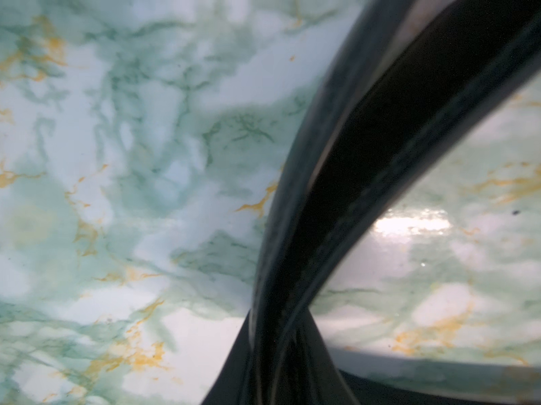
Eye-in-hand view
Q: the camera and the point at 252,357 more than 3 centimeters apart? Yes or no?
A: yes
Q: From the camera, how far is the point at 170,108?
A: Looks like 6.8 centimeters.
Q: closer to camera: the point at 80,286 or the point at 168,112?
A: That would be the point at 168,112.
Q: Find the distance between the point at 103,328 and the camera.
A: 11.8 centimeters, roughly.
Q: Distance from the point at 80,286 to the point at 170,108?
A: roughly 9.3 centimeters
